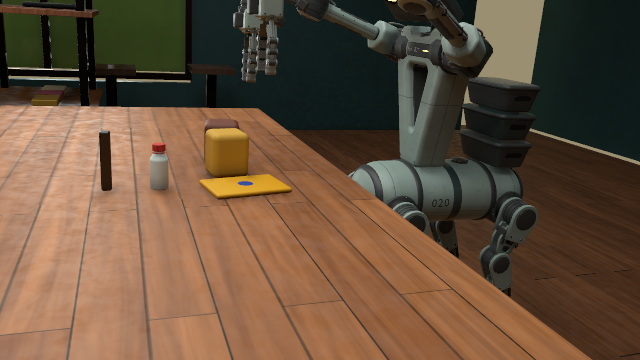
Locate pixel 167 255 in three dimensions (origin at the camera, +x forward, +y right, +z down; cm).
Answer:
(94.0, -24.9, 12.3)

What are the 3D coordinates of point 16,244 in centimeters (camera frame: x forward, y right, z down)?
(94.4, -49.7, 10.6)

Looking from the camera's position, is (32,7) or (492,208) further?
(32,7)

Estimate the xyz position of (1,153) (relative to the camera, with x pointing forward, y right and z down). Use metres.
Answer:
(1.486, -0.821, -0.068)

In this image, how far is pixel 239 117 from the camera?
7.256 feet

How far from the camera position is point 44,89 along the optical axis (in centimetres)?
372.1

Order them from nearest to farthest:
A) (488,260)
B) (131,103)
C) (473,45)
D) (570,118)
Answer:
(473,45) < (488,260) < (131,103) < (570,118)

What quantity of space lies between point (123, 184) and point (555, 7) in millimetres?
6347

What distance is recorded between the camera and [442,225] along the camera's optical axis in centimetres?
211.0

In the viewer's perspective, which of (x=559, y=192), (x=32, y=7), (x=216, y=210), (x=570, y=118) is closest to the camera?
(x=216, y=210)

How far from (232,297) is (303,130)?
515.4 centimetres

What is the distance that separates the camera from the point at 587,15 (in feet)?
19.828

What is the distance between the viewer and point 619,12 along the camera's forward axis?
5656 mm

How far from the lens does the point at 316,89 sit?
5870 millimetres

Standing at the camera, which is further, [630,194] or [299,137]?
[299,137]

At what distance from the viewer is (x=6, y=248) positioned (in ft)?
3.041

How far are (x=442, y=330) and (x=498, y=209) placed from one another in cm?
115.0

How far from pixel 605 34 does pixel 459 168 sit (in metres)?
4.892

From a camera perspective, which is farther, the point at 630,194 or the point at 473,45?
the point at 630,194

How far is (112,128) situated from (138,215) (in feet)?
2.815

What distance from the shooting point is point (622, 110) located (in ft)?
18.554

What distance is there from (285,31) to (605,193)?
3190mm

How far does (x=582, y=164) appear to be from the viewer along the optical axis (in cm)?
520.7
